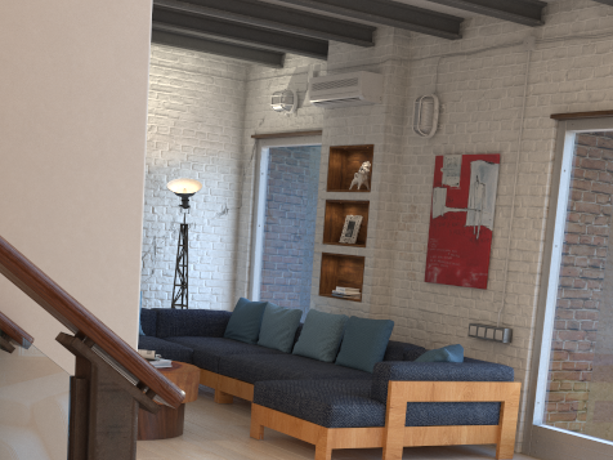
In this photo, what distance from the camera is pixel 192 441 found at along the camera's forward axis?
7.28 m

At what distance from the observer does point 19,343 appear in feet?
6.42

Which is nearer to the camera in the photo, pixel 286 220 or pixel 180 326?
pixel 180 326

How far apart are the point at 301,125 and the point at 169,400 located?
343 inches

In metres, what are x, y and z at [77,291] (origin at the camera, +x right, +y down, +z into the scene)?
(-0.59, 0.16, 3.00)

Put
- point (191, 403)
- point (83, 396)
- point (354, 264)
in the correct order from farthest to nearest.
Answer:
point (354, 264)
point (191, 403)
point (83, 396)

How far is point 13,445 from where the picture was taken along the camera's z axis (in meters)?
1.95

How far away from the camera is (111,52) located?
304 centimetres

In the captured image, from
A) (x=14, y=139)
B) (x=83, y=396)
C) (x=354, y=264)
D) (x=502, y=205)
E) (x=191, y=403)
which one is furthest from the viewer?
(x=354, y=264)

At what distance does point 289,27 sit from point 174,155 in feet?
8.78

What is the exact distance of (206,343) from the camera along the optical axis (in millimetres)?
9665

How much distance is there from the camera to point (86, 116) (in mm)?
3006

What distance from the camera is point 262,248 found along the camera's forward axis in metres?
11.4

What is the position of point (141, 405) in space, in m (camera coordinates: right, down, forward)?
(-0.30, 0.32, 2.06)

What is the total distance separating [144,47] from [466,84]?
5.77 m

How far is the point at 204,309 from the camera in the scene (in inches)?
411

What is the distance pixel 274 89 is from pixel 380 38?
2025 mm

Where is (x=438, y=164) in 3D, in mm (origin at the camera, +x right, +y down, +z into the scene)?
(1002, -486, 8757)

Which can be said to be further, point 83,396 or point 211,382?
point 211,382

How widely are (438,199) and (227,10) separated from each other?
205 cm

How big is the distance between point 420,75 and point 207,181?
121 inches

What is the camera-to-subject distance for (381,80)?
364 inches
